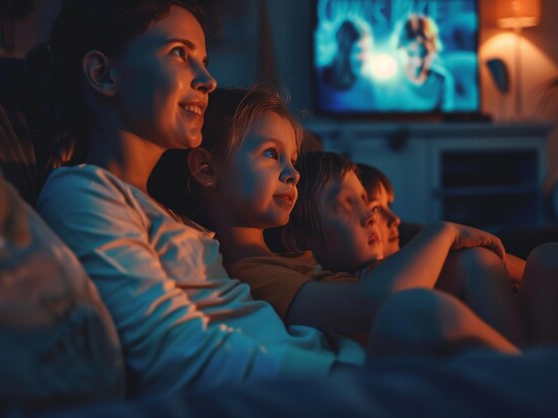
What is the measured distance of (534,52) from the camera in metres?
4.75

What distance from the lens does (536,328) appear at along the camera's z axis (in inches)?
41.7

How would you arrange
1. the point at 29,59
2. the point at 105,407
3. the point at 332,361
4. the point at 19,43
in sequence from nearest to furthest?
1. the point at 105,407
2. the point at 332,361
3. the point at 29,59
4. the point at 19,43

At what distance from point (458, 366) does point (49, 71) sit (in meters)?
0.96

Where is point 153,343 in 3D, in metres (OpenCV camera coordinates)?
(-0.15, 0.16, 0.74)

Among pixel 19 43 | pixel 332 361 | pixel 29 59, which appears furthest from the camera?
pixel 19 43

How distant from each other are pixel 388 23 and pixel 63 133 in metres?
3.46

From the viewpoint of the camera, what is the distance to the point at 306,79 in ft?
14.3

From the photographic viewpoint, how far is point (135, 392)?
75 centimetres

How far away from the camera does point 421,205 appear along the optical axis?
399cm

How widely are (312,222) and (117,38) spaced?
1.78 feet

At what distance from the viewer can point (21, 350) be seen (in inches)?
20.6

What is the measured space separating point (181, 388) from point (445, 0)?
4.06 metres

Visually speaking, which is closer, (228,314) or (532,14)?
(228,314)

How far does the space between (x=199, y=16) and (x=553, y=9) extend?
4.39m

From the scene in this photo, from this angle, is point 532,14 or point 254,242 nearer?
point 254,242

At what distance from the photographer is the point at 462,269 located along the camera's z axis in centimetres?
110

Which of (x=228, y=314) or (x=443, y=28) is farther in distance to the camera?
(x=443, y=28)

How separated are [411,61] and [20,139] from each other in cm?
356

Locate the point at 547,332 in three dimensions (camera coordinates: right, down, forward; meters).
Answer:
(0.44, 0.20, 1.04)

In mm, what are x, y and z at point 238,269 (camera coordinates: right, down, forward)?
(-68, 101, 1070)

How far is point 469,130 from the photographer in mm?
4017

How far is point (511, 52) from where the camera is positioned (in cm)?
466
